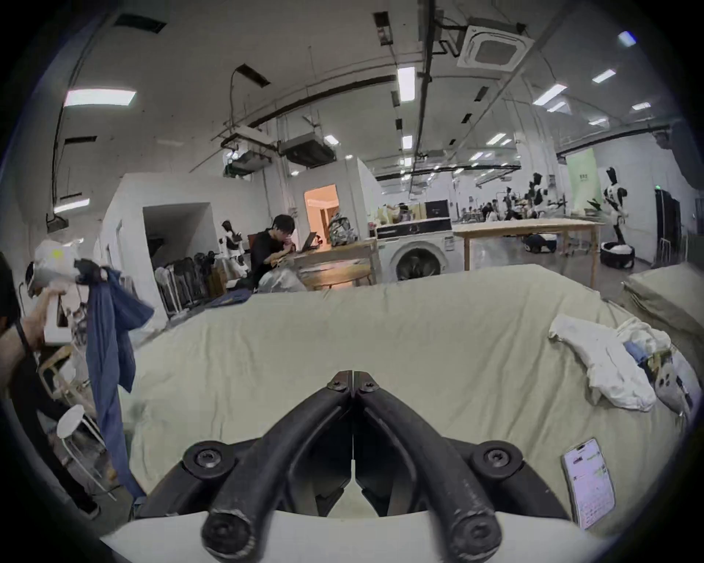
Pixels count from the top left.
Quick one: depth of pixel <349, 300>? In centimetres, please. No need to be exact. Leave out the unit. 92
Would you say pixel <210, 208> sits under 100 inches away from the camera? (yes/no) No
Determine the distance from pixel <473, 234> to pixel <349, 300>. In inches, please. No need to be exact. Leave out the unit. 44
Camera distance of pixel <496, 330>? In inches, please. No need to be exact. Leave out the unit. 18
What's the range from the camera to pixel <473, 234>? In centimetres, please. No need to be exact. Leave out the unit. 138
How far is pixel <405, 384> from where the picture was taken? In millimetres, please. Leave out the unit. 384
